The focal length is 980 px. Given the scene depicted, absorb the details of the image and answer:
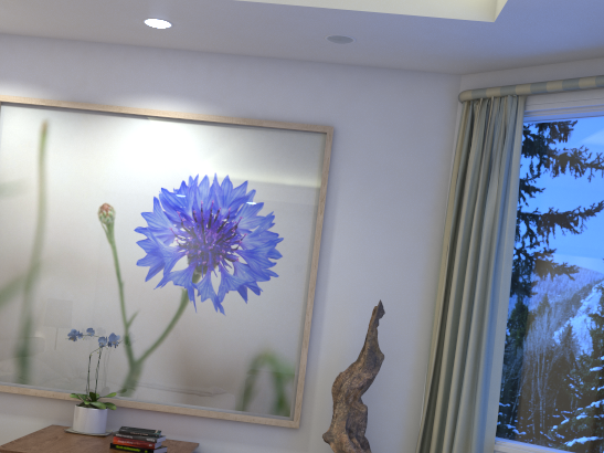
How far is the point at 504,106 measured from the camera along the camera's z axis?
4.57 meters

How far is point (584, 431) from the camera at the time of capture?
13.8 ft

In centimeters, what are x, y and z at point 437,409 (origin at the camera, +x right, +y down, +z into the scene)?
(63, 85, 453)

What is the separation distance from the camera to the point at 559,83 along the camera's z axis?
14.4ft

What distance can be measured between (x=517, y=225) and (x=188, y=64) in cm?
175

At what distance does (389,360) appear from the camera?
4.72m

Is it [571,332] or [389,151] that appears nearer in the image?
[571,332]

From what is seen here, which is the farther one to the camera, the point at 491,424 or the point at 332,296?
the point at 332,296

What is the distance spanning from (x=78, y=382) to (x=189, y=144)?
50.9 inches

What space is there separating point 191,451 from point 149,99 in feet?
5.67

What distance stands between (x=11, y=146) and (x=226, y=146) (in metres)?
1.07

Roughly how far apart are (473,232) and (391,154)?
0.58 metres

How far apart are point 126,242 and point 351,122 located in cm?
124

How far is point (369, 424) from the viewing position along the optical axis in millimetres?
4693

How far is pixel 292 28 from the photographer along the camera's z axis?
171 inches

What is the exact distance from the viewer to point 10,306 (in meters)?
4.76

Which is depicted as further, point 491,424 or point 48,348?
point 48,348

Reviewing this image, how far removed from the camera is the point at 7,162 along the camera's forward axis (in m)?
4.82

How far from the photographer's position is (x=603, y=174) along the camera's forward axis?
171 inches

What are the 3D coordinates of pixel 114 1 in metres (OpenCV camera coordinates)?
(-0.79, -0.94, 4.20)

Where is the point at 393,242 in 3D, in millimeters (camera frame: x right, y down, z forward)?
(438, 81, 4776)
